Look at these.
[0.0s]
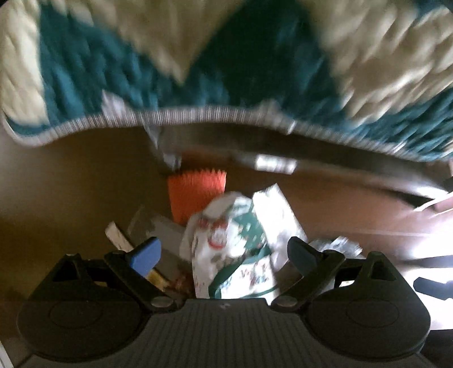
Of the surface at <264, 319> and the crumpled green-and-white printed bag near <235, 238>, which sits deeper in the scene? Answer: the crumpled green-and-white printed bag near <235, 238>
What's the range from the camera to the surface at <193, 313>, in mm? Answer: 56 millimeters
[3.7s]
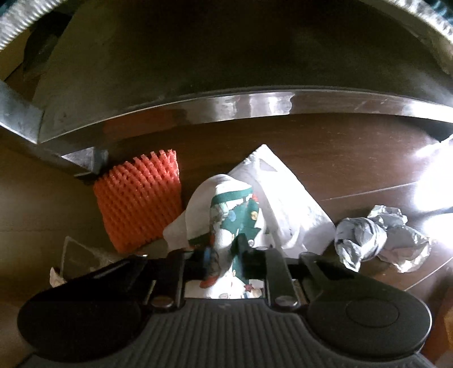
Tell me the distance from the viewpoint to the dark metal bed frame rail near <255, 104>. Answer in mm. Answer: 124 millimeters
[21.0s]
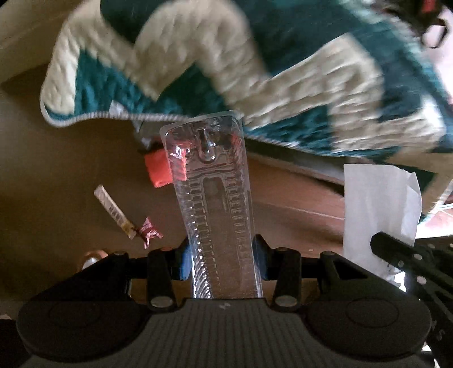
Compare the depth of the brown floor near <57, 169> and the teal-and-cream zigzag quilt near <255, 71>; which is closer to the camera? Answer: the teal-and-cream zigzag quilt
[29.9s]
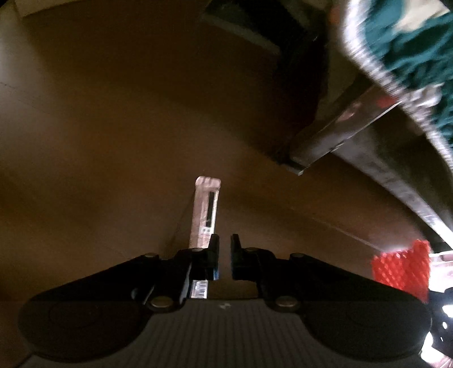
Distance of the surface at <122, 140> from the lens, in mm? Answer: 258 millimeters
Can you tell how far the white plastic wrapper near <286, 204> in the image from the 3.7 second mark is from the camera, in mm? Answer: 191 millimeters
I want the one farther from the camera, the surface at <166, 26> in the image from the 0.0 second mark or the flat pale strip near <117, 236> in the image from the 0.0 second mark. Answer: the flat pale strip near <117, 236> in the image from the 0.0 second mark
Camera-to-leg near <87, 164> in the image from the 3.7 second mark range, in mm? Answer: 183 millimeters
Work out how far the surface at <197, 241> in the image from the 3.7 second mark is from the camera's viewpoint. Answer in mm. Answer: 136 millimeters
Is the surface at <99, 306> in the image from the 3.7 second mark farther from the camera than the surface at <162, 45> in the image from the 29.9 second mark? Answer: no
